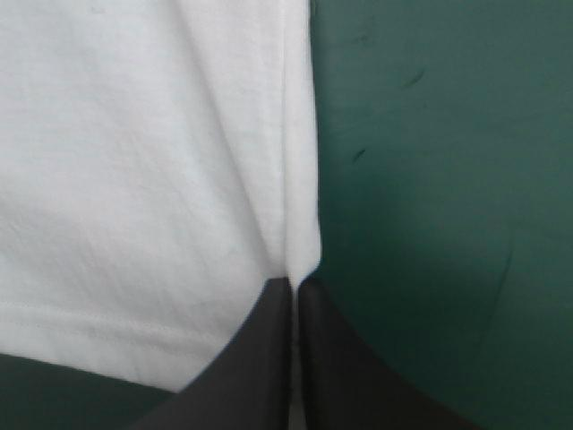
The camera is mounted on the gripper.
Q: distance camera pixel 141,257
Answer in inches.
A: 6.2 inches.
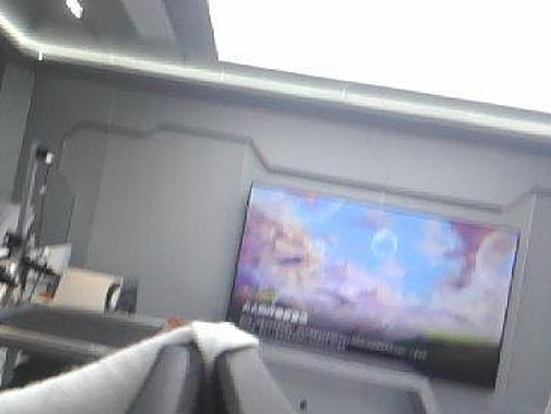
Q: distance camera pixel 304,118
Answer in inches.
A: 191.4 inches.
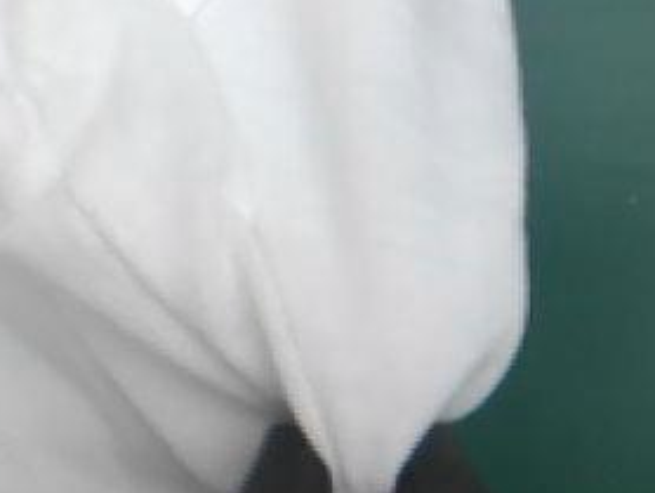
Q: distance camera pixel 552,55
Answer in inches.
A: 7.4 inches.
